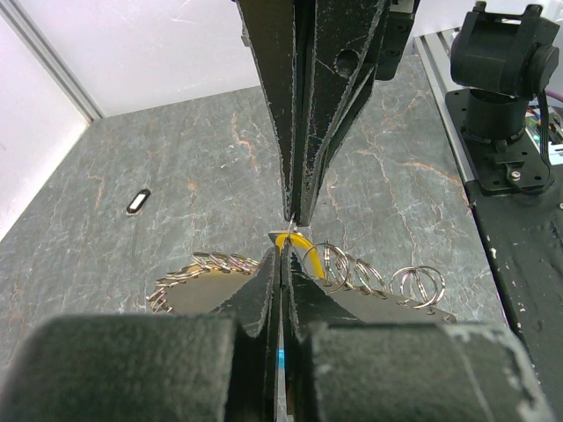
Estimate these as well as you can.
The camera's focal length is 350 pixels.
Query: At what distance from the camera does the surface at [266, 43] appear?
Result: 4.5 inches
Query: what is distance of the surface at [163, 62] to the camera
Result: 27.8 inches
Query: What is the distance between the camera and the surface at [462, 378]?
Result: 1.2 inches
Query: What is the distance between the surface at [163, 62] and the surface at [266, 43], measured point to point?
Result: 27.1 inches
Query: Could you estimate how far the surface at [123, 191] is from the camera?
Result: 22.1 inches
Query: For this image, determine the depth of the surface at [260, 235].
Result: 16.7 inches
